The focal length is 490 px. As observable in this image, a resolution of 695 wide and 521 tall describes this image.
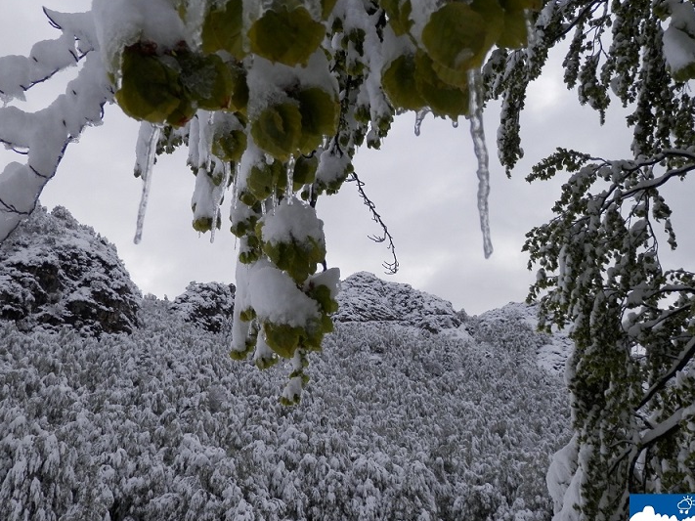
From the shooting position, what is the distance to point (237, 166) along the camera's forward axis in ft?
3.95

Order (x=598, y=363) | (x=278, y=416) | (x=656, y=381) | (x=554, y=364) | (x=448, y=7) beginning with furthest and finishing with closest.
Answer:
1. (x=554, y=364)
2. (x=278, y=416)
3. (x=656, y=381)
4. (x=598, y=363)
5. (x=448, y=7)

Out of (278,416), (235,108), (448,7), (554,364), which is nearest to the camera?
(448,7)

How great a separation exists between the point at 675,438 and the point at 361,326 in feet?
74.3

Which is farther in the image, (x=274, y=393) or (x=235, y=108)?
(x=274, y=393)

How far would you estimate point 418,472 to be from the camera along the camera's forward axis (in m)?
12.8

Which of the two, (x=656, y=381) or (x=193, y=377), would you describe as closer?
(x=656, y=381)

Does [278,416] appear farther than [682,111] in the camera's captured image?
Yes

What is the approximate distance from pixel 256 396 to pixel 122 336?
16.6 ft

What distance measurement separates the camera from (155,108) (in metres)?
0.45

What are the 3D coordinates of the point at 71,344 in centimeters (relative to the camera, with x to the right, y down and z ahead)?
(-788, 240, 1384)

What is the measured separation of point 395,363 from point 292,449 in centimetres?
946

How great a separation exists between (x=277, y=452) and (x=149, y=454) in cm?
302

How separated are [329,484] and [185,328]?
9.77 m

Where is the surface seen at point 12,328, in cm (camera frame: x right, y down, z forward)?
(-917, 187, 1320)

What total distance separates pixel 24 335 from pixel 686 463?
15.2 meters

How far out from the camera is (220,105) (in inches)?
19.5

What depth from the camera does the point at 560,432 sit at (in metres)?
17.4

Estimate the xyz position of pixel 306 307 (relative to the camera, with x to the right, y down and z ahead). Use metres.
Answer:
(-0.08, 0.09, 0.94)

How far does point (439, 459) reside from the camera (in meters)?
14.0

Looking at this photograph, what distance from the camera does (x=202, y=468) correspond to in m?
10.7

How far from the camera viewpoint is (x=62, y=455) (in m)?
9.29

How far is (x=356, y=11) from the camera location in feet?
3.43
